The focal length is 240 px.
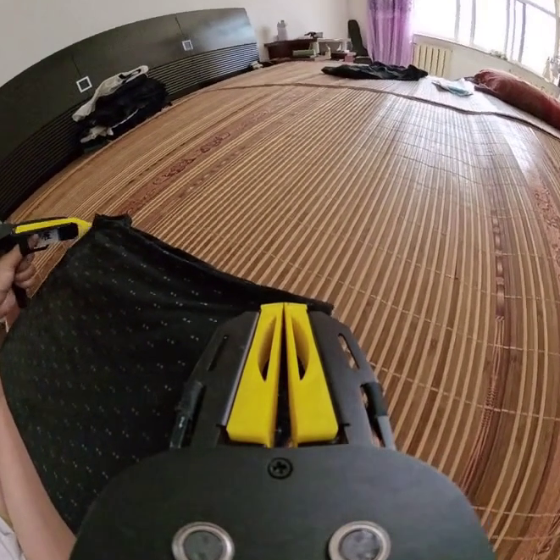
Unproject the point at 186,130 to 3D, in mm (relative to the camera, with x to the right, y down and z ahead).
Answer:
(-274, -436, 587)

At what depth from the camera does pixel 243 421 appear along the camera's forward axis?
61 mm

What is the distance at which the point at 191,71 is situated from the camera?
4.032 ft

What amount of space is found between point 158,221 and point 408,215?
0.365 metres

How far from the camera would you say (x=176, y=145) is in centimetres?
53.2

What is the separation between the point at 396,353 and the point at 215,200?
1.046 ft

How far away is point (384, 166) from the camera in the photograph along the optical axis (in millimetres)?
348

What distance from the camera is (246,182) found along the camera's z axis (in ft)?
1.206

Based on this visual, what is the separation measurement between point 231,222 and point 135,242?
133 mm

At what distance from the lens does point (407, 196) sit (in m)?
0.299

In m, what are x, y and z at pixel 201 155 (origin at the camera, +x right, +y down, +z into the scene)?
(-0.171, -0.269, 0.459)

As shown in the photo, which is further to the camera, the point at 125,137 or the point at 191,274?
the point at 125,137

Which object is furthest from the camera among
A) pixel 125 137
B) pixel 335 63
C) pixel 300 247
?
pixel 335 63

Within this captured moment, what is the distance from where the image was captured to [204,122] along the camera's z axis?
60.5 centimetres

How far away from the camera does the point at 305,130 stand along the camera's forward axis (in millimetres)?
460

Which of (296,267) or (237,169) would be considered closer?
(296,267)

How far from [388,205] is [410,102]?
1.855 feet

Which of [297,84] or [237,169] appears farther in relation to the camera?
[297,84]

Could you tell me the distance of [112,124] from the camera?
699 mm

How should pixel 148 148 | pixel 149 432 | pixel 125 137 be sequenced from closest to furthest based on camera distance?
pixel 149 432 → pixel 148 148 → pixel 125 137

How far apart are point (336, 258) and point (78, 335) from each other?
31.5 cm

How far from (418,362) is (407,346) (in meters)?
0.016

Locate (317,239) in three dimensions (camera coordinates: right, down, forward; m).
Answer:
(0.044, -0.047, 0.274)
